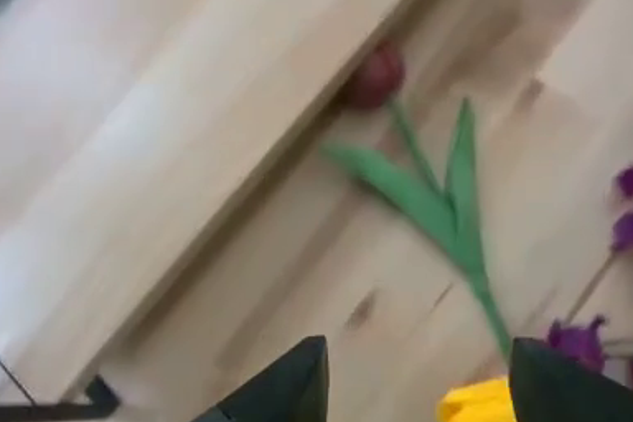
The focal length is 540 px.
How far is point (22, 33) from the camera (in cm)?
30.6
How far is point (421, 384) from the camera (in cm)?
26.1
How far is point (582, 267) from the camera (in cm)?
26.0
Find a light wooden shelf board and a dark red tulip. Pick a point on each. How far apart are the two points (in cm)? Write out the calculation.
Light wooden shelf board: at (122, 180), depth ≈ 26.9 cm
Dark red tulip: at (375, 78), depth ≈ 28.5 cm
Offset across the image ≈ 14.0 cm
Depth offset = 28.5 - 26.9 = 1.6 cm
Distance = sqrt(offset across the image^2 + depth offset^2) = sqrt(14.0^2 + 1.6^2) = 14.1 cm
